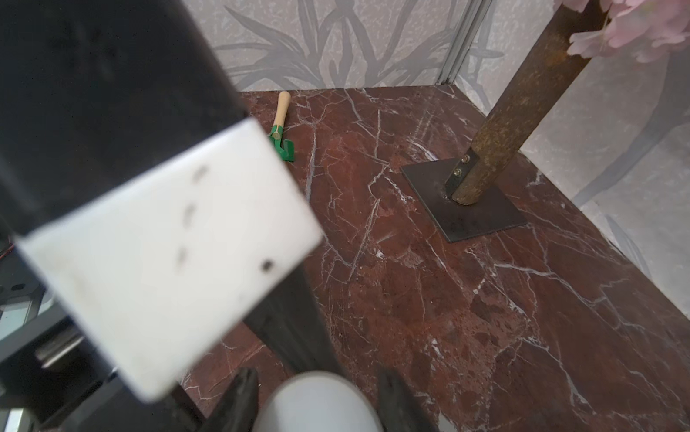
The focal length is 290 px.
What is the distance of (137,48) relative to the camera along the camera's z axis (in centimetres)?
3.3

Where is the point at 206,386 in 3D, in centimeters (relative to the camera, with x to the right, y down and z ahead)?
(-12.6, 14.4, 25.5)

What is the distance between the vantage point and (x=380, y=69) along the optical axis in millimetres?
691

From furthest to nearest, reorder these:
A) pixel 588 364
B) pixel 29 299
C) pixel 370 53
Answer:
pixel 370 53
pixel 588 364
pixel 29 299

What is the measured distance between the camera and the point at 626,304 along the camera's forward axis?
0.413m

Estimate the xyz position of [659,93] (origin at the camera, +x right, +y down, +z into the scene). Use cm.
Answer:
(42.1, -15.5, 44.3)

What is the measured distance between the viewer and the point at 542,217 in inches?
19.09

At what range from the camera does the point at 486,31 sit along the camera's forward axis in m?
0.656

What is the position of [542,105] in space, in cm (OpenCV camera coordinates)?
(21.2, -11.2, 34.2)

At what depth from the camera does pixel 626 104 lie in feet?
1.555

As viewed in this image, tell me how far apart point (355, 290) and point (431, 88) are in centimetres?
51.5

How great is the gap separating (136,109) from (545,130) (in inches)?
26.77

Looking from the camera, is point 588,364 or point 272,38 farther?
point 272,38

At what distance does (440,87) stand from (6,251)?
2.507 ft

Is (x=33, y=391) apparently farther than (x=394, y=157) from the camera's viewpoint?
No

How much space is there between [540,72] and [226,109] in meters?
0.375

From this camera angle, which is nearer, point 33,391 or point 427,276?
point 33,391

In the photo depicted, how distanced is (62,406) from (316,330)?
0.082m

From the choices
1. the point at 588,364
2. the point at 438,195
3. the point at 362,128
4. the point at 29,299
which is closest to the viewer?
the point at 29,299

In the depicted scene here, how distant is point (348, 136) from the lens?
1.702 ft

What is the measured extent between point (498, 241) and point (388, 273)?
177 millimetres

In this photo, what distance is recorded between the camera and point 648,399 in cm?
34.2

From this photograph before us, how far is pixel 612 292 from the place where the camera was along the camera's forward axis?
16.57 inches
